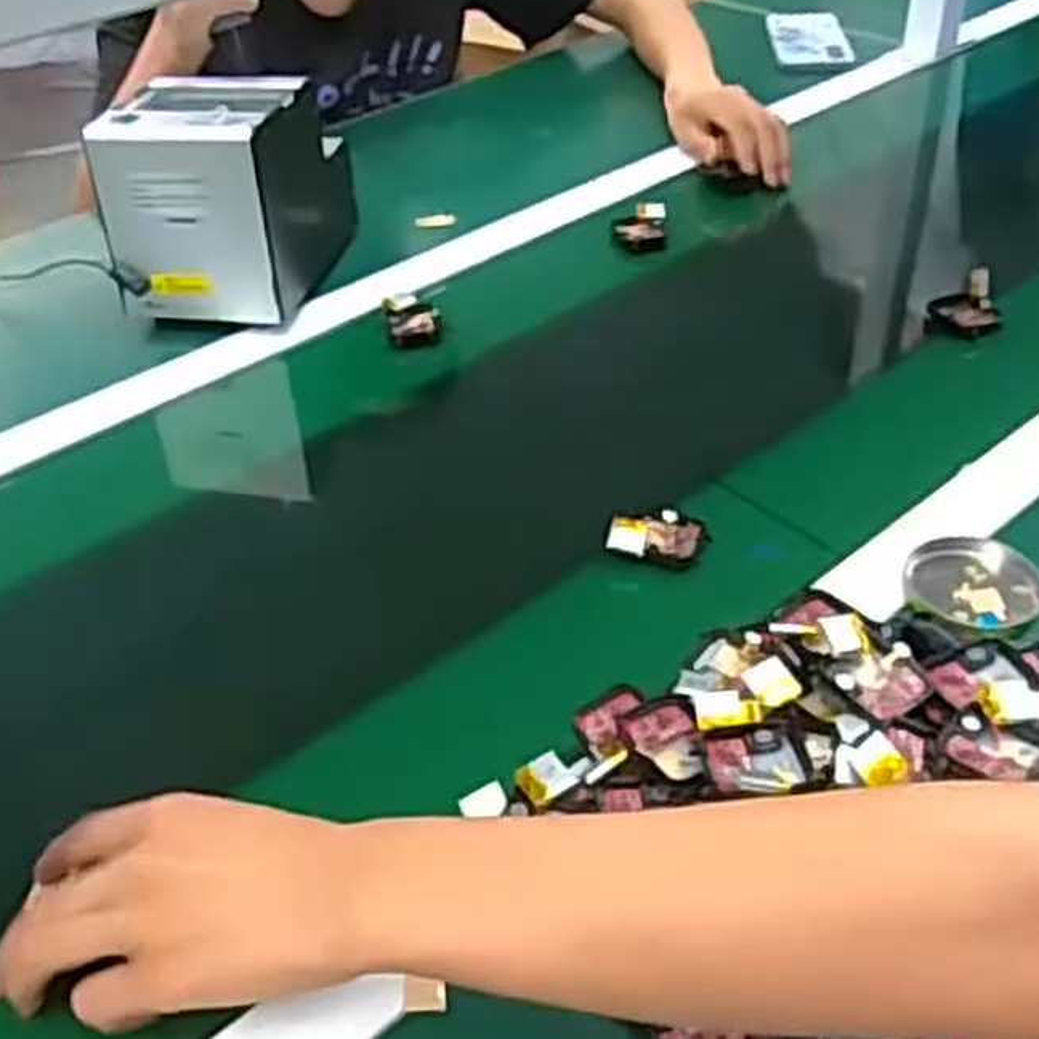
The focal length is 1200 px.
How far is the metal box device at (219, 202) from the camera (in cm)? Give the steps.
Edges: (97, 202), (356, 202)
Actual span ≈ 19.3 cm
Span in the image = 356 − 97 = 259 px
Depth = focal length × actual span ÷ span in the image = 1200 × 19.3 ÷ 259 = 89.4 cm
